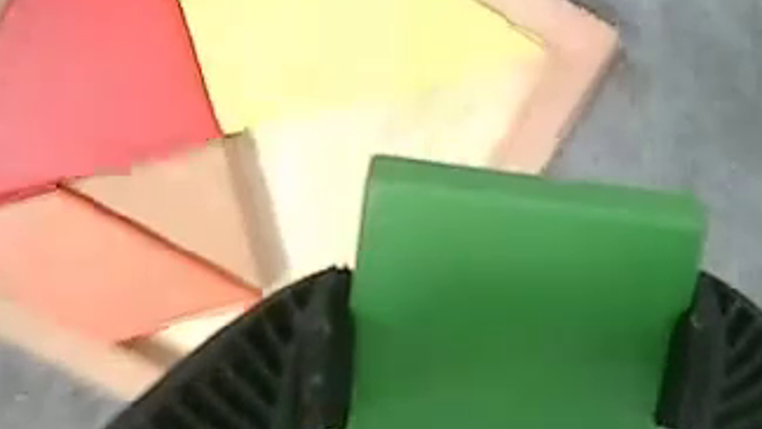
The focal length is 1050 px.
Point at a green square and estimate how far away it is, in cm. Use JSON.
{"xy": [514, 331], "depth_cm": 12.9}
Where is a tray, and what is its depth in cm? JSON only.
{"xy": [584, 57], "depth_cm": 22.9}
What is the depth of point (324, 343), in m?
0.12
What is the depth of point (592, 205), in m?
0.13
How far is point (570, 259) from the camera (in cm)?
12.7
